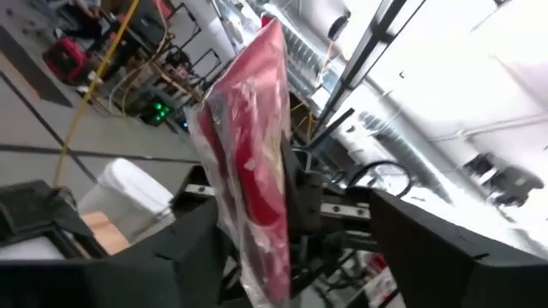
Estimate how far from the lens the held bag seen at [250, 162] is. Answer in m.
0.082 meters
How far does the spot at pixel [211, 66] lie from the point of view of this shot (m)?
4.936 meters
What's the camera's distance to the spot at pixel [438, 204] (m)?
4.116 meters
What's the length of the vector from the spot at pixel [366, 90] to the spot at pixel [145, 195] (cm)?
345.4 centimeters
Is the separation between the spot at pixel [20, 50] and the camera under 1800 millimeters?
No
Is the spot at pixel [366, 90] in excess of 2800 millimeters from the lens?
Yes
